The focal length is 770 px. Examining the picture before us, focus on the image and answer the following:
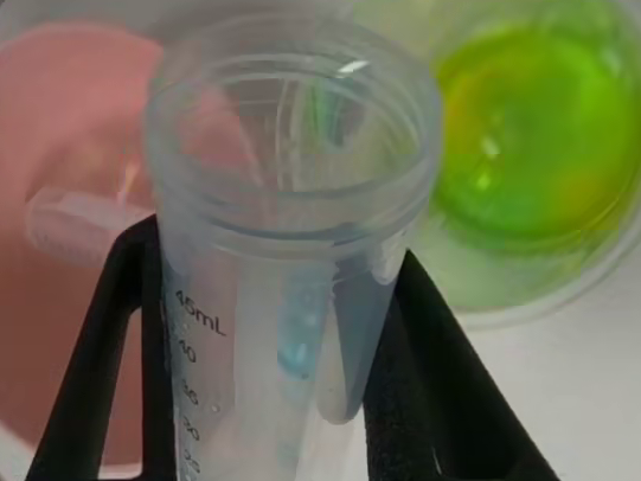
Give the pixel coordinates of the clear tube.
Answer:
(287, 303)

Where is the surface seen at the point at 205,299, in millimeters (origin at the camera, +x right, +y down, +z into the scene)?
(-15, 7, 96)

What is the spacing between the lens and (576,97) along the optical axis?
25.5 cm

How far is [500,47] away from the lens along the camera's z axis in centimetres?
26.1

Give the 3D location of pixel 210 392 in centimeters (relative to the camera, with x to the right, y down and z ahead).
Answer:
(-1.6, 2.1, 10.5)

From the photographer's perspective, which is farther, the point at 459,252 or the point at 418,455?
the point at 459,252

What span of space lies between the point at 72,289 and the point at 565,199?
0.191 meters

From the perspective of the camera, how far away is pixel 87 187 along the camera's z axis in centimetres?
30.6

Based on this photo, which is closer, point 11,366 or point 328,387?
point 328,387

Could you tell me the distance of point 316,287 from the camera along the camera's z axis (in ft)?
0.302

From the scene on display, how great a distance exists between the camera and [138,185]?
0.307 metres

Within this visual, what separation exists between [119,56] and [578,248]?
163 millimetres

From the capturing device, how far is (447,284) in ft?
0.924

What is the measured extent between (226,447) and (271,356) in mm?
21

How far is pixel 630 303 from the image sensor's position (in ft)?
0.861

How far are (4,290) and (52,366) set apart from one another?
3.7 cm

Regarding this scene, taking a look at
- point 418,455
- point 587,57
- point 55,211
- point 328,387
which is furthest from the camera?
point 55,211

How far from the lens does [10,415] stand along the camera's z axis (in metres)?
0.264
